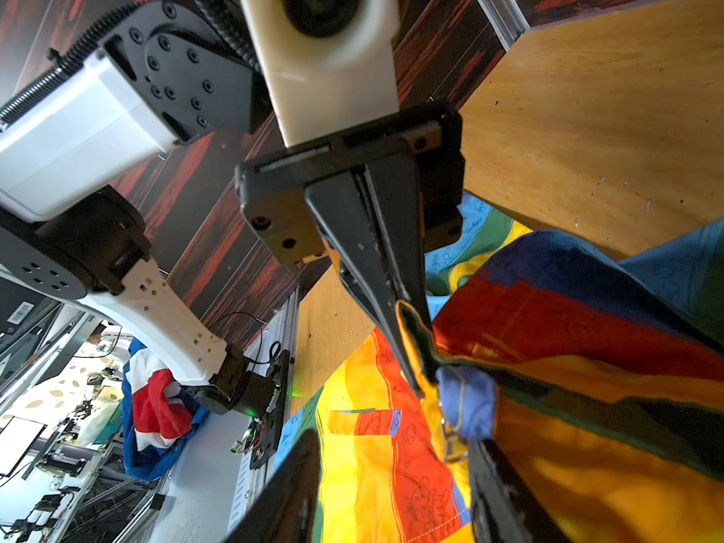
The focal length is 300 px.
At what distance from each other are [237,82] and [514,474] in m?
0.204

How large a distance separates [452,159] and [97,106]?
0.222m

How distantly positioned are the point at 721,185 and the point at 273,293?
813 millimetres

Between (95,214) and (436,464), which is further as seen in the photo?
(95,214)

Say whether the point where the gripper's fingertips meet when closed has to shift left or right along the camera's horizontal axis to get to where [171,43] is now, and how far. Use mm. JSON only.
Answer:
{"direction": "left", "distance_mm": 106}

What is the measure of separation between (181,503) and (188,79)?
2.633 ft

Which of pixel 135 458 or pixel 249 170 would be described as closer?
pixel 249 170

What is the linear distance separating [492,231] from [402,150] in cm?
24.7

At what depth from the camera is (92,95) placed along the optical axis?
0.644ft

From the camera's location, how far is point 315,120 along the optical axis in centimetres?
12.0

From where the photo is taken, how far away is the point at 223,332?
0.887m

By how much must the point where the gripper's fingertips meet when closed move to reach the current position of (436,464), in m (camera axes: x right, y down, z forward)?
(0.056, 0.099, 0.154)

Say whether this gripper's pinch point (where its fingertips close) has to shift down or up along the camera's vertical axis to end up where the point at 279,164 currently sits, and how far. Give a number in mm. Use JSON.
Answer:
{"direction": "up", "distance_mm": 90}

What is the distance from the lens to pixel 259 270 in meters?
0.803

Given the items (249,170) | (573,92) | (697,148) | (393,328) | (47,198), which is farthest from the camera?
(573,92)

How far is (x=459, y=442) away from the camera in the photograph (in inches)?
3.29

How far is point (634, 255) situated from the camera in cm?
21.0

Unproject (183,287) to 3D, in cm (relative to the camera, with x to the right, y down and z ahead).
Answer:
(-45.4, 3.8, 81.1)

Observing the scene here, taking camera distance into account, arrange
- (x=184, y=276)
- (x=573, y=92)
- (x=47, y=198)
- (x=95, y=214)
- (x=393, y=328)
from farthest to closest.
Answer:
(x=184, y=276) > (x=573, y=92) > (x=95, y=214) > (x=47, y=198) > (x=393, y=328)

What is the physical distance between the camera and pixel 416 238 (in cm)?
10.6

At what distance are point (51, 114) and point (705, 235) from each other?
412 mm

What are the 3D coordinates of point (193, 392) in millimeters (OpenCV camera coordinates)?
(-260, 176, 491)

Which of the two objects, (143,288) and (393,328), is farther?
(143,288)

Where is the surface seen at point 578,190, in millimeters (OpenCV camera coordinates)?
(208, -72, 279)

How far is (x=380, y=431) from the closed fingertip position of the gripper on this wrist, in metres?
0.246

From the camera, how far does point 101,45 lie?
0.577ft

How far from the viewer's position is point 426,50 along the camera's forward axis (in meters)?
0.611
